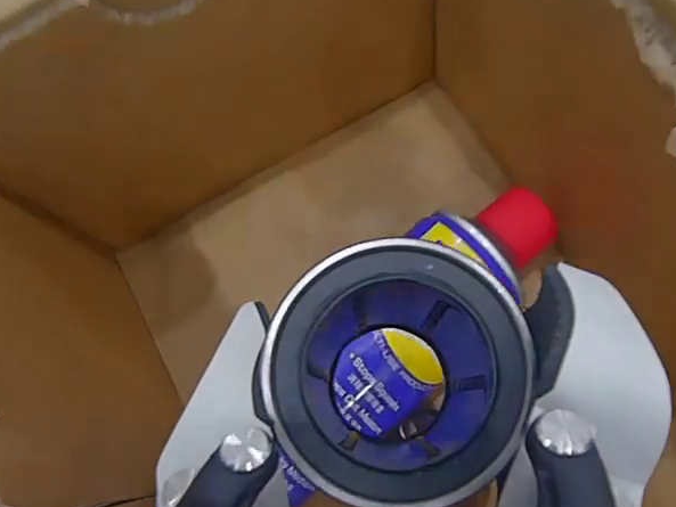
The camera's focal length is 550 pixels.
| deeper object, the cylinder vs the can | can |
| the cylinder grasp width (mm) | 47 |
